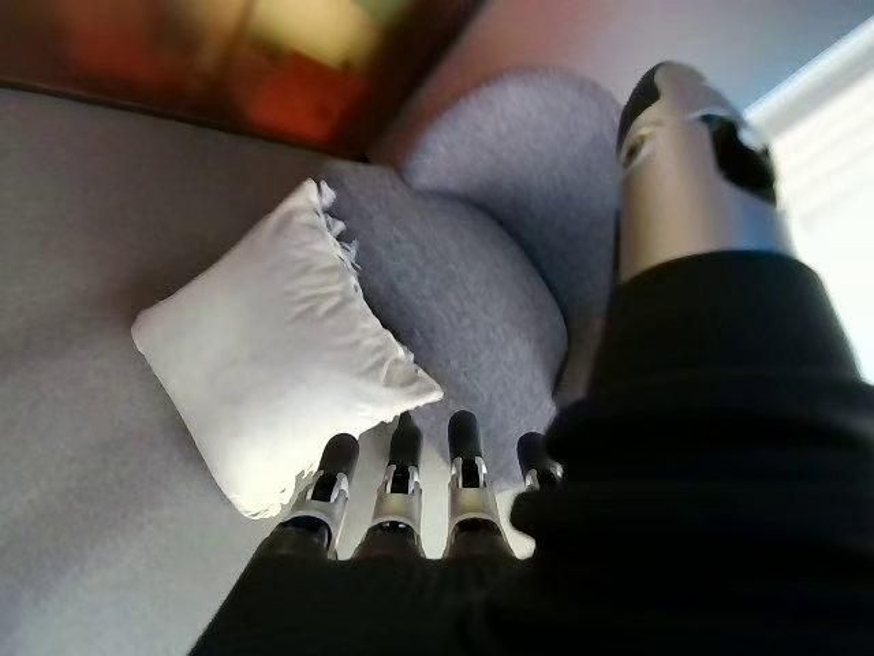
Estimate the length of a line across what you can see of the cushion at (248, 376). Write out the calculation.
True span ≈ 32.5 cm
Opposite edges: (185, 422), (362, 297)
Span in pixels = √((362 − 185)² + (422 − 297)²) = 217 px
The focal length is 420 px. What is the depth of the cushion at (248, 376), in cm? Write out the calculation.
Distance = focal length × true span ÷ span in pixels = 420 × 32.5 ÷ 217 = 62.9 cm
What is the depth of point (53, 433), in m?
0.575
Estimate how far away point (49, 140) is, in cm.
79.2
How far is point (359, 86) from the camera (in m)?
1.297
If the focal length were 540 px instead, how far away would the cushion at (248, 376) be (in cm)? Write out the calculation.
Distance = focal length × true span ÷ span in pixels = 540 × 32.5 ÷ 217 = 80.9 cm
